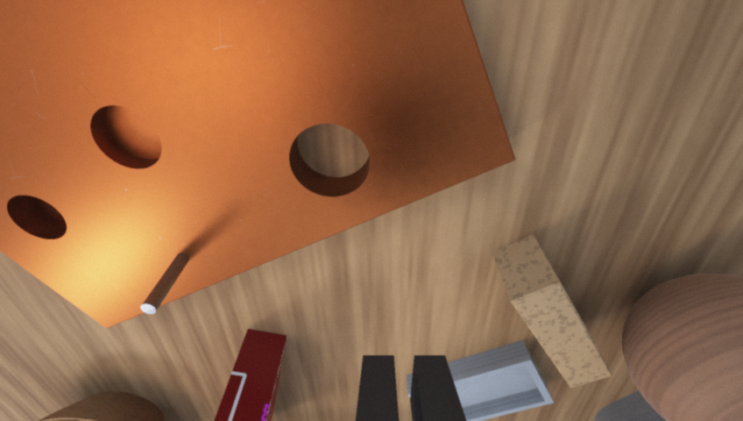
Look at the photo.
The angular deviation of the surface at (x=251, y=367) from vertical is 0°.
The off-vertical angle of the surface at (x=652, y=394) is 14°.
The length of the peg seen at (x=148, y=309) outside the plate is 2.7 cm.
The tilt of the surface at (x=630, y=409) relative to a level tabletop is 90°.
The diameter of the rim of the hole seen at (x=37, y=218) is 2.0 cm.
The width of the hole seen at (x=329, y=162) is 2.7 cm.
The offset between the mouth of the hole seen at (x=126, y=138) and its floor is 0.8 cm.
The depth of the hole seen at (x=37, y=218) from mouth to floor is 1.1 cm.
